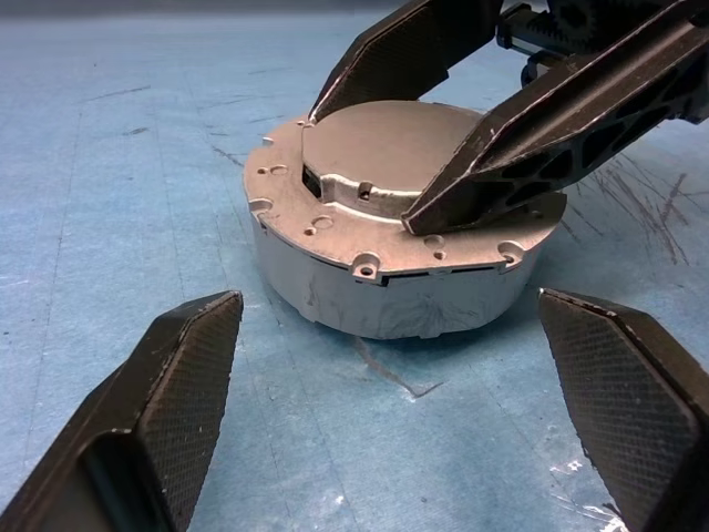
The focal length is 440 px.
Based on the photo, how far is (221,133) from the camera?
230 mm

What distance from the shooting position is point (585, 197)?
0.650 ft

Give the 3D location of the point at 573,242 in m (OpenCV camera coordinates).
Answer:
(0.087, -0.010, 0.172)

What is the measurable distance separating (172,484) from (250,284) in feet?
0.278

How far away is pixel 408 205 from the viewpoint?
0.110 meters

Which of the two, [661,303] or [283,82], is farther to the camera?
[283,82]

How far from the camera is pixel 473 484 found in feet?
0.324

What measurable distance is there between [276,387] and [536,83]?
0.320 feet

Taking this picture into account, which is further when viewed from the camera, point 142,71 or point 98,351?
point 142,71

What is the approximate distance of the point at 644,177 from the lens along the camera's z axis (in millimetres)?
215

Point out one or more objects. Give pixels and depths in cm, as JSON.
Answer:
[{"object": "motor housing", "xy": [377, 299], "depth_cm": 10.9}]

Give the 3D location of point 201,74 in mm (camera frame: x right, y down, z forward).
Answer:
(-103, -130, 293)

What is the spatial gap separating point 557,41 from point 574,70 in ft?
0.161

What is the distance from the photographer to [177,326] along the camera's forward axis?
0.250 feet

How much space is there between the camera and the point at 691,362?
0.064m

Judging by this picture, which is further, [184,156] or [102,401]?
[184,156]

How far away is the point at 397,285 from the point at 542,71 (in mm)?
89

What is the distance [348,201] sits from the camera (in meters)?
0.116
